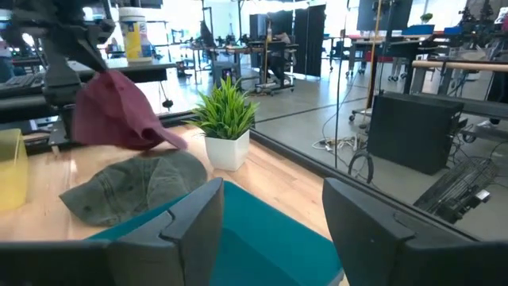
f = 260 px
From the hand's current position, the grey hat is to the left.
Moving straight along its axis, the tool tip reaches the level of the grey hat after 10.2 inches.
